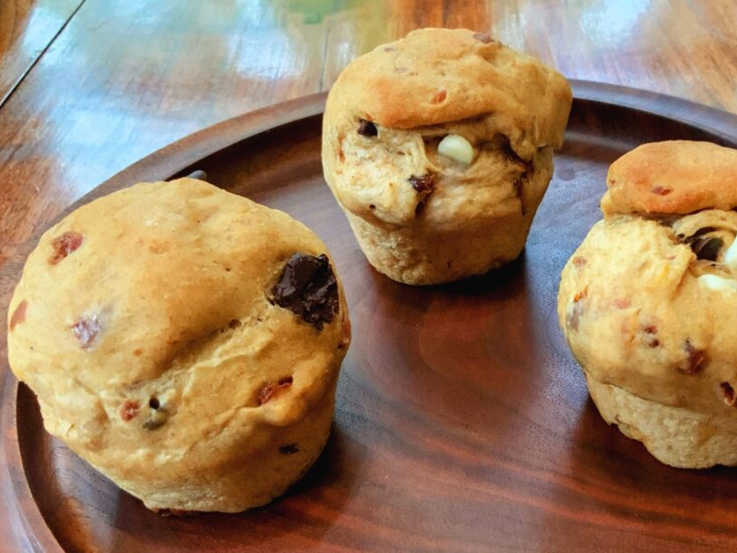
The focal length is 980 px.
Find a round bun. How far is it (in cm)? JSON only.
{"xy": [182, 344], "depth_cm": 19.4}
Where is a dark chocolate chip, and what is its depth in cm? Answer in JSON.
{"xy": [308, 289], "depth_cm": 20.8}
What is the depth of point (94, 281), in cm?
19.7
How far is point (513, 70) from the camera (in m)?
0.252
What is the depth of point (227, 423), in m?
0.195
